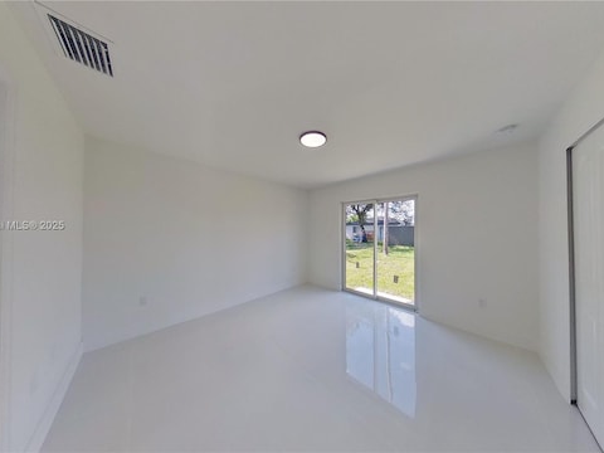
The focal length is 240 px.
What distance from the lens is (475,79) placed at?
1581mm

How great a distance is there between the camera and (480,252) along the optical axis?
10.0 feet

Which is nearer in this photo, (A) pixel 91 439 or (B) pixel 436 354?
(A) pixel 91 439

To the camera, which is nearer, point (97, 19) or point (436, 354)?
point (97, 19)

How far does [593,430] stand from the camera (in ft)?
4.94

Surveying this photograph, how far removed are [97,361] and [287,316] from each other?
2188mm

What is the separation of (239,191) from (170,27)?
3.07 m

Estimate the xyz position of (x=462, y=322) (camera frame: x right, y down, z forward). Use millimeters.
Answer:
(2146, 1281, 3181)

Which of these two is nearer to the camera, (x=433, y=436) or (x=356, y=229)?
(x=433, y=436)

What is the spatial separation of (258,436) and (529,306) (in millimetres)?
3050

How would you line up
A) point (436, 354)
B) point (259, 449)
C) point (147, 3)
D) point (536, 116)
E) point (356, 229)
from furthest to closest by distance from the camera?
point (356, 229) → point (436, 354) → point (536, 116) → point (259, 449) → point (147, 3)

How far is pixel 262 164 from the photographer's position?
3571mm

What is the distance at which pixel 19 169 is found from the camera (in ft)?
4.29

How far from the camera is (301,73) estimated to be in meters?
1.55

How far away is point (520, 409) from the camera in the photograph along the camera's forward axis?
68.8 inches

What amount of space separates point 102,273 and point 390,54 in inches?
133

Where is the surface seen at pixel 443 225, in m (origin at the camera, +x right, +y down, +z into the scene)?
(2.03, -0.01, 3.40)

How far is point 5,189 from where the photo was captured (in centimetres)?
118

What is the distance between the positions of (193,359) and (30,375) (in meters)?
1.23

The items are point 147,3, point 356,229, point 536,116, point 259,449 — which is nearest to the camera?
point 147,3

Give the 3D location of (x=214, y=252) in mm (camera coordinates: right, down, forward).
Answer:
(-1370, 410, 3867)

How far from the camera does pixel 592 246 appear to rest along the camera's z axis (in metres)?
1.55

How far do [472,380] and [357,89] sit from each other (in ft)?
8.54
